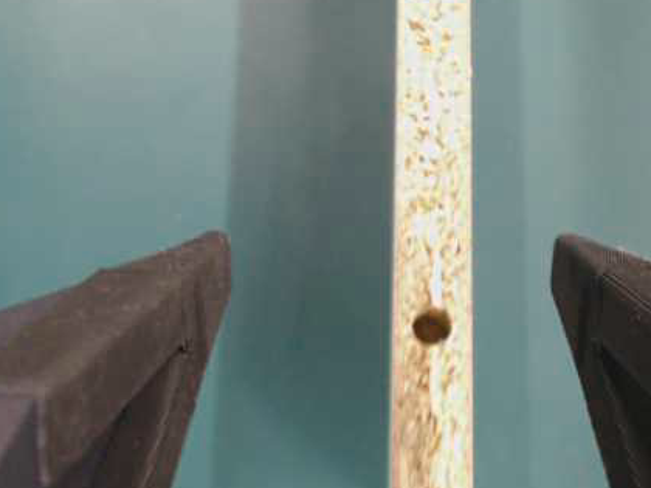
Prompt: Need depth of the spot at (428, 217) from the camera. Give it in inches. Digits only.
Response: 8

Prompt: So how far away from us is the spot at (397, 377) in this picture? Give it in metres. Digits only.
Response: 0.19

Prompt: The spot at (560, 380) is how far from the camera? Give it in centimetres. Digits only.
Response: 23

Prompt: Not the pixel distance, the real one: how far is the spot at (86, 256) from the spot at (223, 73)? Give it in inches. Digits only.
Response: 2

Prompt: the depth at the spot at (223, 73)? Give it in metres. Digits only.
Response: 0.26

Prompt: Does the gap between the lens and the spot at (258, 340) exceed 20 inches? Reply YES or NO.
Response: NO

